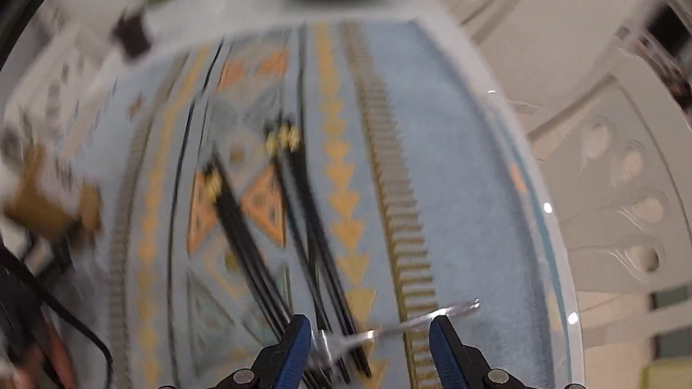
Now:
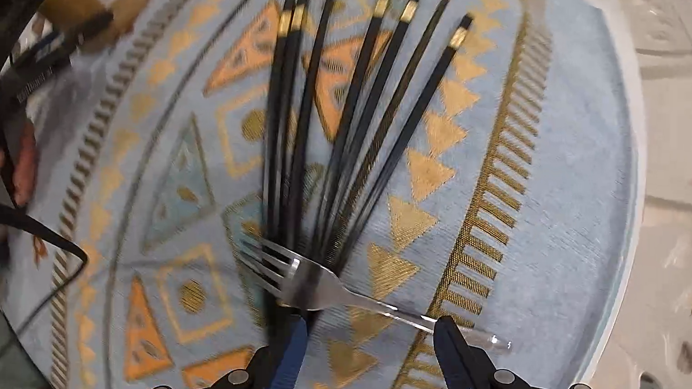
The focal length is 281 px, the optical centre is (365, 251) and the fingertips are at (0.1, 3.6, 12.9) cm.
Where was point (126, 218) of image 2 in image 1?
[174, 358]
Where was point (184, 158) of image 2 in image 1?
[198, 301]
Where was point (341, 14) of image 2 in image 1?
[245, 159]
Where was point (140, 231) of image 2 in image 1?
[189, 362]
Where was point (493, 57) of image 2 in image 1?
[350, 129]
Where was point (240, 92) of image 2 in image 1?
[214, 243]
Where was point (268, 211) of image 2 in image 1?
[266, 307]
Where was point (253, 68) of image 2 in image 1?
[213, 224]
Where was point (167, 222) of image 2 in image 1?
[207, 347]
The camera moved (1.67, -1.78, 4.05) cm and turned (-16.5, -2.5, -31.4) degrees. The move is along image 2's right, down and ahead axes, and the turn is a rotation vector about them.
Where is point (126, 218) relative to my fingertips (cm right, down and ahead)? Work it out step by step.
In image 1: (174, 358)
Lens distortion: too large to triangulate
Depth by eye ≈ 14.7 cm
Right of the camera ≈ -17.2 cm
Down from the camera ≈ -2.4 cm
Offset = (right, down, depth) - fingertips = (-17.2, -2.4, 14.7) - (0.1, 3.6, 12.9) = (-17.3, -6.0, 1.8) cm
Between the fingers? no
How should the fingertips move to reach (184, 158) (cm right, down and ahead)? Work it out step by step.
In image 1: (198, 301)
Lens distortion: too large to triangulate
Depth by eye ≈ 15.0 cm
Right of the camera ≈ -11.9 cm
Down from the camera ≈ -6.1 cm
Offset = (right, down, depth) - fingertips = (-11.9, -6.1, 15.0) - (0.1, 3.6, 12.9) = (-12.0, -9.7, 2.1) cm
Between the fingers? no
